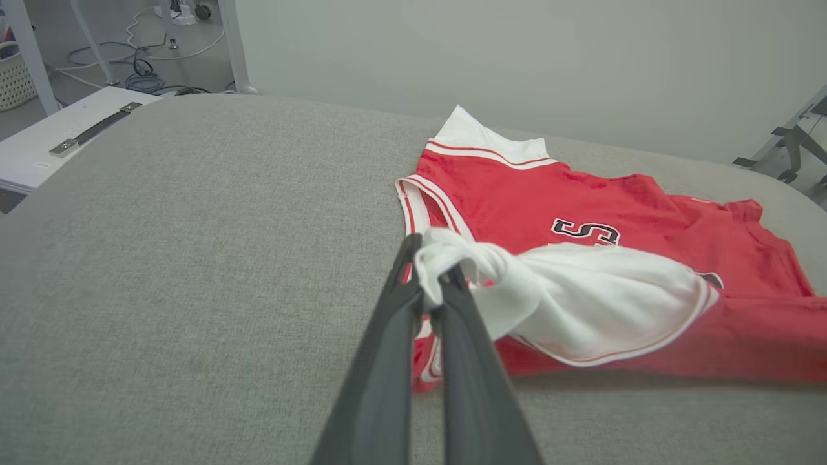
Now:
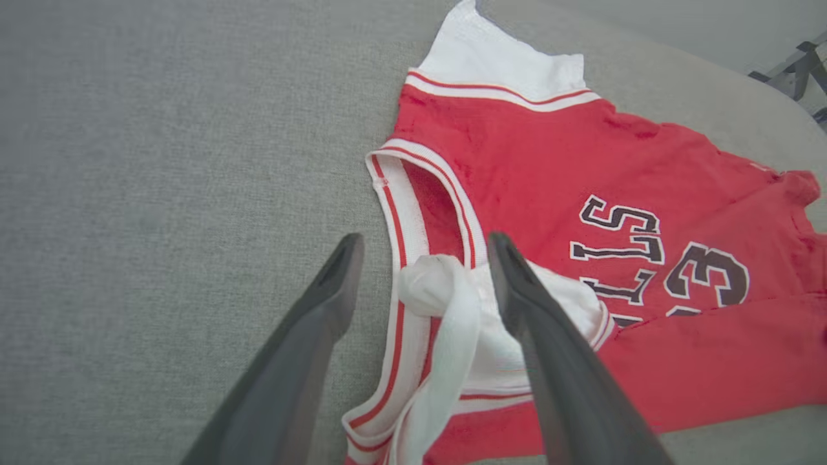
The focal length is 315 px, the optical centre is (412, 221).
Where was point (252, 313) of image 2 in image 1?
[280, 448]
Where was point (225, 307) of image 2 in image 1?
[257, 443]
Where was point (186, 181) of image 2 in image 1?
[230, 322]
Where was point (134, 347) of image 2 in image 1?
out of view
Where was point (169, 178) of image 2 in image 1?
[216, 320]
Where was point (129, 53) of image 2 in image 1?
[191, 214]
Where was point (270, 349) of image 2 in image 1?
on the gripper
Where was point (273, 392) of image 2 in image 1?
on the gripper
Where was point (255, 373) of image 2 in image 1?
on the gripper
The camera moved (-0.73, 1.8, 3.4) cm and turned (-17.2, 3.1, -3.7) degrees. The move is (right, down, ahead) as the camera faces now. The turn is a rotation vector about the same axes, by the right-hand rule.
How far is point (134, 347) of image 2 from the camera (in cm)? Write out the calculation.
In image 1: out of view, so can't triangulate
Depth by eye ~ 13.6 cm
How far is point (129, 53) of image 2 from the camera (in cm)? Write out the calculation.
In image 1: (191, 214)
Lens distortion: too large to triangulate
Depth by eye ~ 19.3 cm
